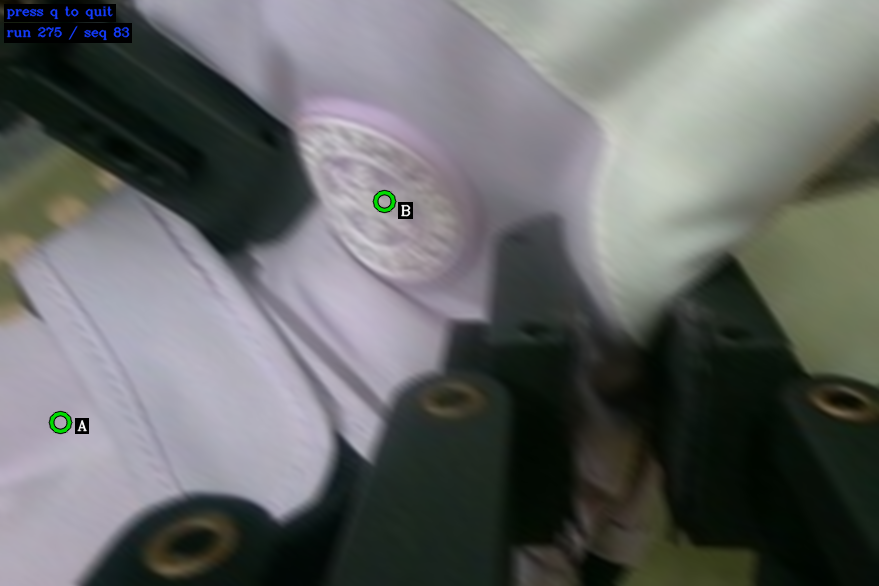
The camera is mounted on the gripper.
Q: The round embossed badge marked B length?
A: approx. 2.7 centimeters
